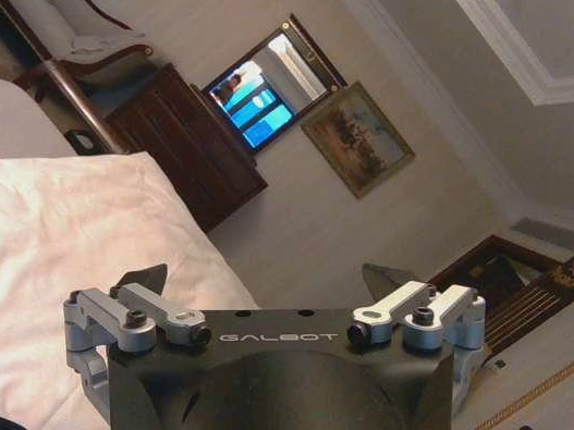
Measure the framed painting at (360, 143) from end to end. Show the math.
Real size ≈ 81.0 cm
Edges: (327, 102), (387, 177)
Size in pixels = √((387 − 327)² + (177 − 102)²) = 96 px
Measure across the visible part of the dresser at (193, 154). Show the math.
Real size ≈ 110.4 cm
Edges: (139, 92), (239, 206)
Size in pixels = √((239 − 139)² + (206 − 92)²) = 152 px
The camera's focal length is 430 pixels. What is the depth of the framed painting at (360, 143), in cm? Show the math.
Distance from the camera = focal length × real size ÷ size in pixels = 430 × 81.0 ÷ 96 = 362.8 cm
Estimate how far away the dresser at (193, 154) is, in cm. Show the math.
Distance from the camera = focal length × real size ÷ size in pixels = 430 × 110.4 ÷ 152 = 312.3 cm
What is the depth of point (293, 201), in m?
3.66
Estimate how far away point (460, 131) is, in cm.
357.7
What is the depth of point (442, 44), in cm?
304.0
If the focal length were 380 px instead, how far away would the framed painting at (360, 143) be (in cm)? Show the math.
Distance from the camera = focal length × real size ÷ size in pixels = 380 × 81.0 ÷ 96 = 320.6 cm
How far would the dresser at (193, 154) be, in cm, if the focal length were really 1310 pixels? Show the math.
Distance from the camera = focal length × real size ÷ size in pixels = 1310 × 110.4 ÷ 152 = 951.5 cm
